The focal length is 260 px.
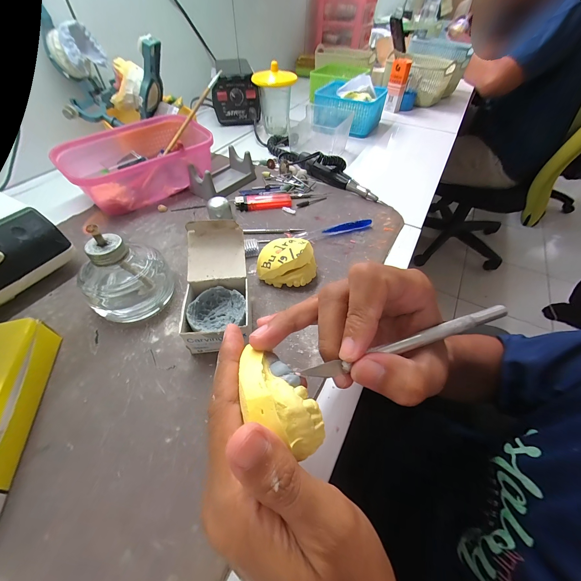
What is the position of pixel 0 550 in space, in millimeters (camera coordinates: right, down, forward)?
(-166, 149, 147)

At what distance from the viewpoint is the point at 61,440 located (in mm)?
183

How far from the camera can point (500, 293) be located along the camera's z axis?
1.275 meters

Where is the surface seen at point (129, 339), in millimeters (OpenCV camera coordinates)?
(-147, 45, 234)

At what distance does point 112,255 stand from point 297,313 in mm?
174

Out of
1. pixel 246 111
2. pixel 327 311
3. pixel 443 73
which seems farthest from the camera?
pixel 443 73

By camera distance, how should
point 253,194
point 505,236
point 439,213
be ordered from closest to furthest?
point 253,194, point 439,213, point 505,236

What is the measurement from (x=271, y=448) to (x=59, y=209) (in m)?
0.535

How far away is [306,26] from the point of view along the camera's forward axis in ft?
2.840

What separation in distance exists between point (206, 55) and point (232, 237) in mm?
630

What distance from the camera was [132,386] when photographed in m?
0.208

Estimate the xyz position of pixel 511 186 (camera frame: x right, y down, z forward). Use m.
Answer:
(0.921, -0.434, 1.069)

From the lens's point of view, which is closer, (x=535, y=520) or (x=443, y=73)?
(x=535, y=520)

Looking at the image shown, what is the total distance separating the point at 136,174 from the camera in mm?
326

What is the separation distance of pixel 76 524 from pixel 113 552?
30 millimetres

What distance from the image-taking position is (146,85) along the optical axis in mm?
383

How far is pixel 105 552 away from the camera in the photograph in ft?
0.481

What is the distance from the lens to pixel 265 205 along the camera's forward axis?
367 millimetres

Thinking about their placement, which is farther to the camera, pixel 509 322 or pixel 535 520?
pixel 509 322

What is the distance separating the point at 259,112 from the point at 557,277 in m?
1.745

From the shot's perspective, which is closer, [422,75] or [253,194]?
[253,194]

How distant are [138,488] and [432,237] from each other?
161.3 centimetres

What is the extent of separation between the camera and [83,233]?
1.091 ft
